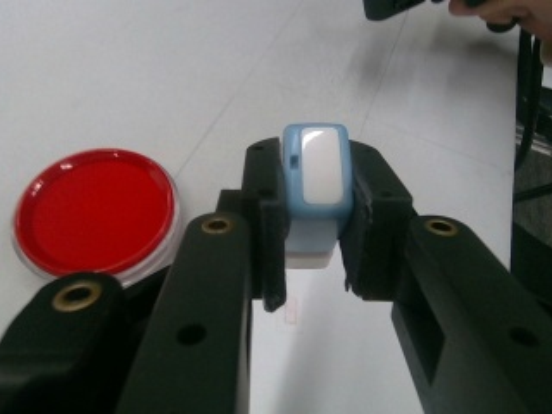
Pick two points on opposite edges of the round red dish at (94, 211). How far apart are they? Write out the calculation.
True span ≈ 7.8 cm
Opposite edges: (16, 208), (180, 222)
Apparent span = √((180 - 16)² + (222 - 208)²) = 165 px
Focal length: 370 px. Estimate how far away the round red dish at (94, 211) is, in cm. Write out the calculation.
Depth = focal length × true span / apparent span = 370 × 7.8 / 165 = 17.5 cm
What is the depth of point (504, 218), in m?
0.232
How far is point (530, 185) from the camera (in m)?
1.149
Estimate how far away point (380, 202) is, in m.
0.083
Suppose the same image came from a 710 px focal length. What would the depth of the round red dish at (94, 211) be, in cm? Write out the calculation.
Depth = focal length × true span / apparent span = 710 × 7.8 / 165 = 33.6 cm
